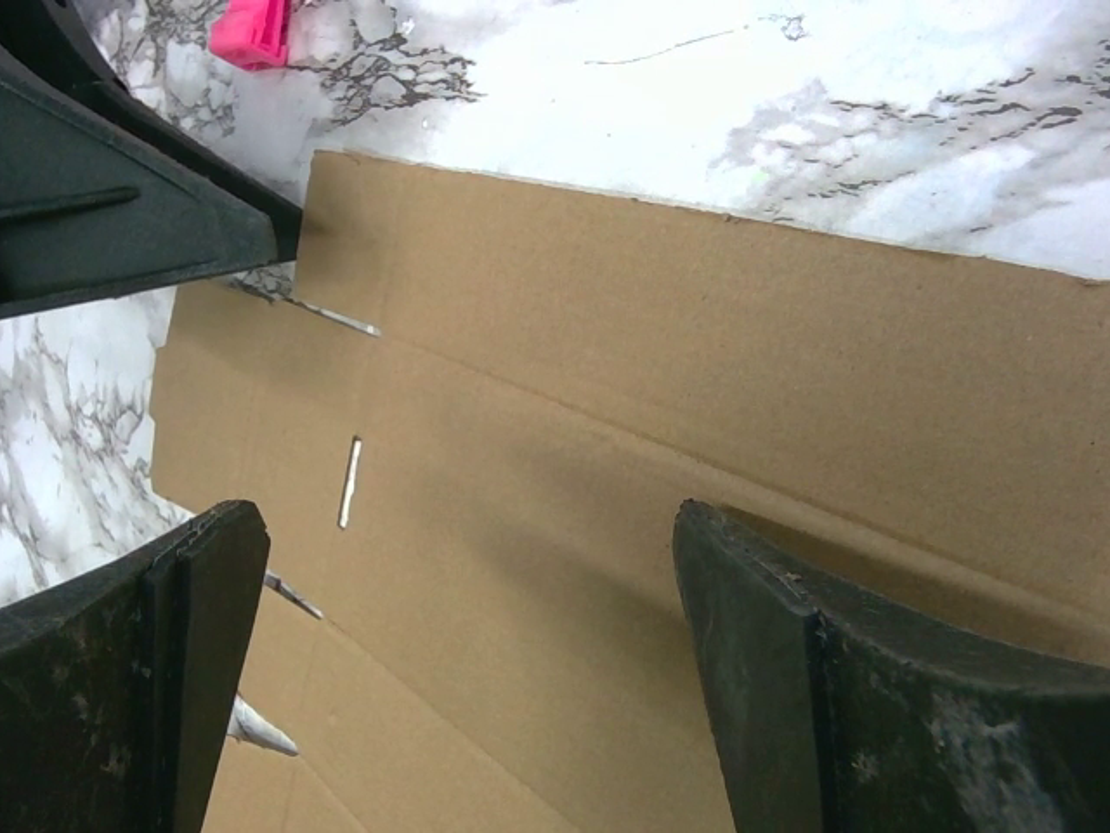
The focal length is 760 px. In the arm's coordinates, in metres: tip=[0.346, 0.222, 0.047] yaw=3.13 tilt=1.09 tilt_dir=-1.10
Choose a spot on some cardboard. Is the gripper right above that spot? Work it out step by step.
Cardboard: pixel (946, 412)
Where the gripper would land: (569, 505)
Error right in the picture ≈ 0.077 m
Error up in the picture ≈ 0.019 m
Picture right, in the arm's axes = (cos(yaw), sin(yaw)) = (cos(3.13), sin(3.13)) = (-1.000, 0.012)
Picture up, in the arm's axes = (-sin(yaw), cos(yaw)) = (-0.012, -1.000)
Move = error right × picture right + error up × picture up = 0.077 × (-1.000, 0.012) + 0.019 × (-0.012, -1.000) = (-0.077, -0.018) m
Target = tip + move = (0.346, 0.222) + (-0.077, -0.018) = (0.269, 0.204) m
Length of the move = √((-0.077)² + (-0.018)²) = 0.079 m
Lined up (within 0.02 m)? 0.079 ≥ 0.02, so no
